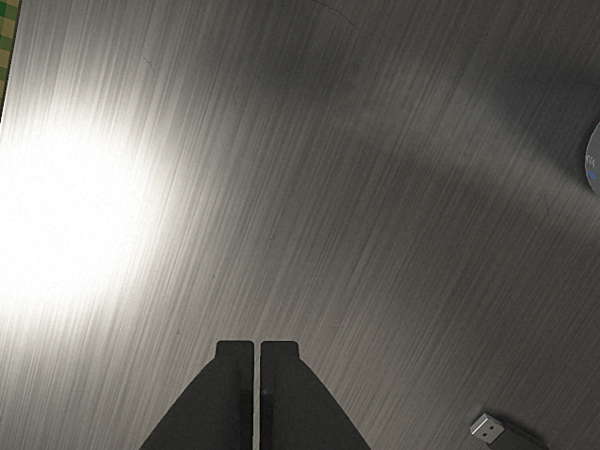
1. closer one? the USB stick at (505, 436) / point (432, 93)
point (432, 93)
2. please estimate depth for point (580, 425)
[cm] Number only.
31.2
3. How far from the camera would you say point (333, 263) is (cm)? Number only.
27.2
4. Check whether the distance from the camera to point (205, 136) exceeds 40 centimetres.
no
